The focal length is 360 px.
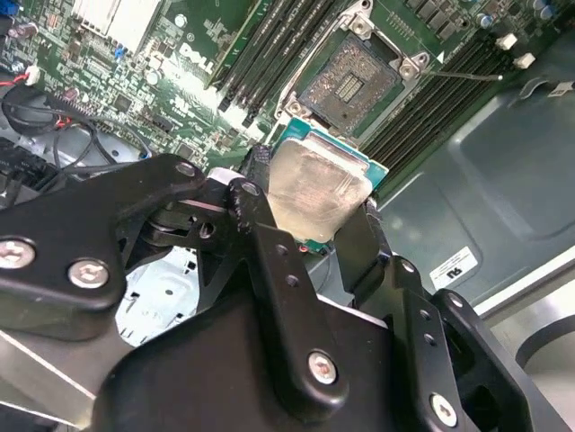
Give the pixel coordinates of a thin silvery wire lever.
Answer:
(468, 76)

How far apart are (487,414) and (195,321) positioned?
0.249 feet

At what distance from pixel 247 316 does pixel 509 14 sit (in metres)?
0.271

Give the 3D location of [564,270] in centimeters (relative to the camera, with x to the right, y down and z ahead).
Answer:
(13.0, 2.6, 16.4)

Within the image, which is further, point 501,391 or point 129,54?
point 129,54

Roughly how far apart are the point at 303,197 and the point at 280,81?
0.479ft

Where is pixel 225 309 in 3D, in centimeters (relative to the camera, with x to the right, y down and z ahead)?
(-1.2, 1.9, 7.3)

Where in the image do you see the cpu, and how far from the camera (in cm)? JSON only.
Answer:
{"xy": [314, 180], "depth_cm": 14.1}

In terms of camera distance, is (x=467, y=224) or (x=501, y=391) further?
(x=467, y=224)

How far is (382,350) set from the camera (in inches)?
3.29

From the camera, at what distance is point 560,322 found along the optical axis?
11.94 inches

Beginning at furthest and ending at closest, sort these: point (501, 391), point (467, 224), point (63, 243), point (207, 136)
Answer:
point (207, 136)
point (467, 224)
point (501, 391)
point (63, 243)

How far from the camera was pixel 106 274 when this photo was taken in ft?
0.203

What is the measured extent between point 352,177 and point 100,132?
0.249 m

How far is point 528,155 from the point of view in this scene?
219 mm

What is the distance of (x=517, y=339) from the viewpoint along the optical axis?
32.9cm

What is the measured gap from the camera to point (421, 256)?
9.72 inches

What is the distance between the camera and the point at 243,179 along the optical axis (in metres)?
0.118

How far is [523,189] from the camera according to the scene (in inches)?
8.23
